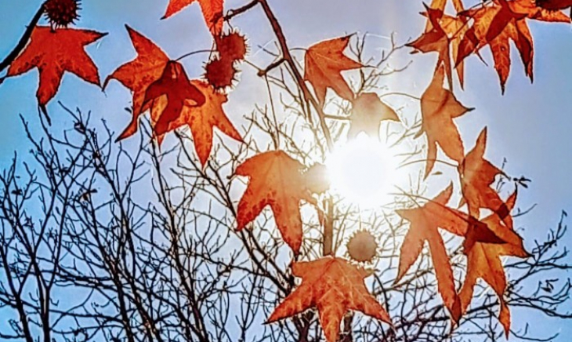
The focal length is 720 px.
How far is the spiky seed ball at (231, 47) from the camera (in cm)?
96.5
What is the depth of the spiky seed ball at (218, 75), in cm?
96.8
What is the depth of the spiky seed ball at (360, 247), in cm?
105.0
